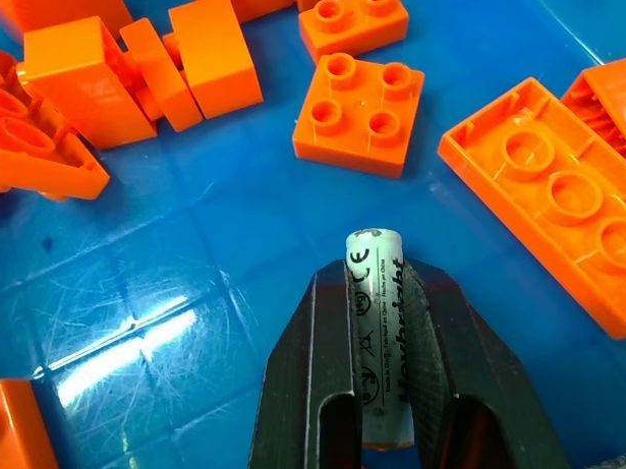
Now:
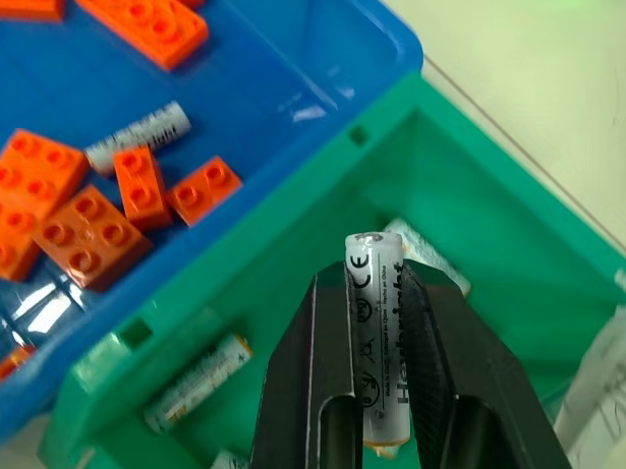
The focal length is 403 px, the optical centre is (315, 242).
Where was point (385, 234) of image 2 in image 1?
moved
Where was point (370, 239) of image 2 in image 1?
moved
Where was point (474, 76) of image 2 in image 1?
out of view
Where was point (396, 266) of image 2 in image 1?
on the gripper
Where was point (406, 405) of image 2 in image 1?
on the gripper
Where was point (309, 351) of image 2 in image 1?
on the gripper
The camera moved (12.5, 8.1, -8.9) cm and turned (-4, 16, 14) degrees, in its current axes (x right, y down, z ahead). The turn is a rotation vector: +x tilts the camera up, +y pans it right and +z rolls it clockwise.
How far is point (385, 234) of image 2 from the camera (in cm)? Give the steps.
Same point in image 1: it moved, so can't triangulate
Estimated depth ≈ 9.4 cm
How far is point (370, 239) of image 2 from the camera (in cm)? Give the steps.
Same point in image 1: it moved, so can't triangulate
Estimated depth ≈ 9.3 cm
